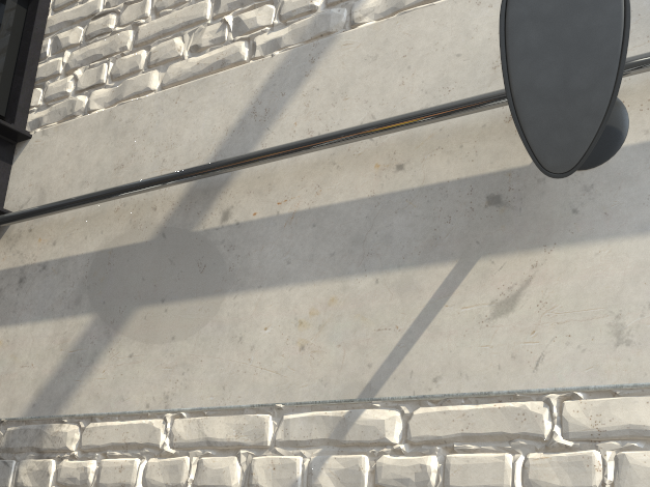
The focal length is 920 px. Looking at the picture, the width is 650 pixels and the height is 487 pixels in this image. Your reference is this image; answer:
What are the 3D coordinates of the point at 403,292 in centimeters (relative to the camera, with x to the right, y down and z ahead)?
(14, 9, 163)

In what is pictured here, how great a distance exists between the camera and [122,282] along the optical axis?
2079 millimetres

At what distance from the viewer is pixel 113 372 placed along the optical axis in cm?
200

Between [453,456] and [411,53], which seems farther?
[411,53]

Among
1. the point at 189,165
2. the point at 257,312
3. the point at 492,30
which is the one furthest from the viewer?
the point at 189,165

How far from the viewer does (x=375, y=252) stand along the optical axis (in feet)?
5.56

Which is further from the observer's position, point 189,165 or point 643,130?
point 189,165

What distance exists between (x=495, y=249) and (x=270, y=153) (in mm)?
538

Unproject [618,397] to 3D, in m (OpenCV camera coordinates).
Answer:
(0.43, 0.23, 1.36)

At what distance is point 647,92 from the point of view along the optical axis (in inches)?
58.2

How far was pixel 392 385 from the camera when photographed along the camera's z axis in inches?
62.4

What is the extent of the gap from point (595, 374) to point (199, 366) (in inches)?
32.2

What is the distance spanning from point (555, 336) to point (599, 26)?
48cm

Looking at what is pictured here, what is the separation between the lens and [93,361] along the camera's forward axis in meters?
2.05

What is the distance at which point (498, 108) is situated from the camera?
5.37 ft

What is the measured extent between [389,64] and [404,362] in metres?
0.61

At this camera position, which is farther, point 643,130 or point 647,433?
point 643,130

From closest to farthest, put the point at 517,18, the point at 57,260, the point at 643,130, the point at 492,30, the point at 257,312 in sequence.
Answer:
the point at 517,18, the point at 643,130, the point at 492,30, the point at 257,312, the point at 57,260

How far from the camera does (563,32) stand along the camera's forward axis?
49.9 inches

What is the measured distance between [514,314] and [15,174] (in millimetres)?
1536

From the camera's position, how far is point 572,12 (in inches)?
49.5

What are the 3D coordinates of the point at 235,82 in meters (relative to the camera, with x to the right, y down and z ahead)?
(-0.20, -0.36, 2.07)

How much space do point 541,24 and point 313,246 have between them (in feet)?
2.24
